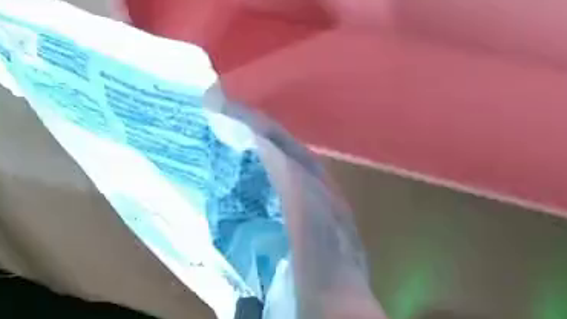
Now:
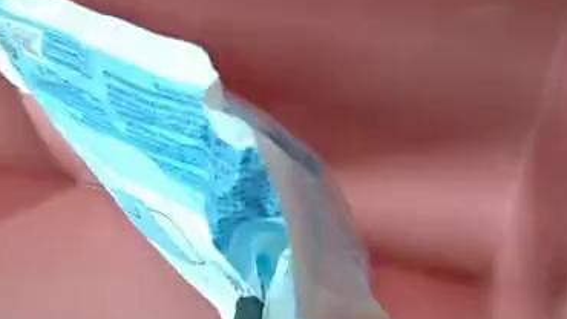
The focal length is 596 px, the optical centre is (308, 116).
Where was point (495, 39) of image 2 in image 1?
out of view
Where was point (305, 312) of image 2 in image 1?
moved
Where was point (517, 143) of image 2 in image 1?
out of view
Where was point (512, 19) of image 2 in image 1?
out of view
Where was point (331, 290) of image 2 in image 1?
moved
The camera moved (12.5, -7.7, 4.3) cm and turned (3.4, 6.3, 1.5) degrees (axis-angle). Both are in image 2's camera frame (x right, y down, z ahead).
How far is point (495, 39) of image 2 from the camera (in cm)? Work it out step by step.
Match in image 1: out of view, so can't triangulate
Estimated depth ≈ 20.2 cm
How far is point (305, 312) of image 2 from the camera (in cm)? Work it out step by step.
Match in image 1: it moved, so can't triangulate
Estimated depth ≈ 12.8 cm
